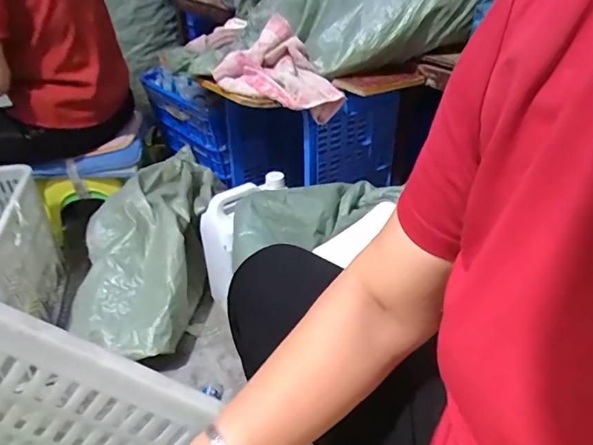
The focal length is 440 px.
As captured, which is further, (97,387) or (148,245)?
(148,245)

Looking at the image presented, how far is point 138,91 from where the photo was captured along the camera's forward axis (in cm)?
226.3

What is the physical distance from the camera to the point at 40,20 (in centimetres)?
117.5

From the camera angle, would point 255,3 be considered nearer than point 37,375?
No

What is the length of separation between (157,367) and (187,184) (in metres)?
0.480

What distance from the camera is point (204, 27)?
229.0 cm

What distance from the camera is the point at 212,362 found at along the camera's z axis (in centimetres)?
94.4

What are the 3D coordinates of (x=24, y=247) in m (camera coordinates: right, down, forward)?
(-0.595, 0.054, 0.995)

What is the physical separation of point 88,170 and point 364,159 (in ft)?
2.543

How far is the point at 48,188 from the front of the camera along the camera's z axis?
1.242 m

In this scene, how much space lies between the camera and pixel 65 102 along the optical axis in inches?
44.88

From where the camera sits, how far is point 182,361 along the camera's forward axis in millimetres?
958

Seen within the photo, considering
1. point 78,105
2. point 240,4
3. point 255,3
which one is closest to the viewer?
point 255,3

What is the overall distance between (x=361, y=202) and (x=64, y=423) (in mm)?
621

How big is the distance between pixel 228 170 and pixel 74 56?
50.2 cm

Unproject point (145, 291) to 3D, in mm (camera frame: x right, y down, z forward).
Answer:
(-320, 147, 958)

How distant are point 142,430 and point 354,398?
18.4 cm

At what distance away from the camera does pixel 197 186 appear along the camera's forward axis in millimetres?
1219

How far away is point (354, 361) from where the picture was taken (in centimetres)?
34.4

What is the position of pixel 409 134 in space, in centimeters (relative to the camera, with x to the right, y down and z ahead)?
(28.2, -22.1, 110.2)

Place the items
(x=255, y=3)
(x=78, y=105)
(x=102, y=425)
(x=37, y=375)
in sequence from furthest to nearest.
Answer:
(x=78, y=105) > (x=255, y=3) > (x=102, y=425) > (x=37, y=375)

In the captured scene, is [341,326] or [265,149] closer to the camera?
[341,326]

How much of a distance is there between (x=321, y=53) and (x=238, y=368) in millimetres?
672
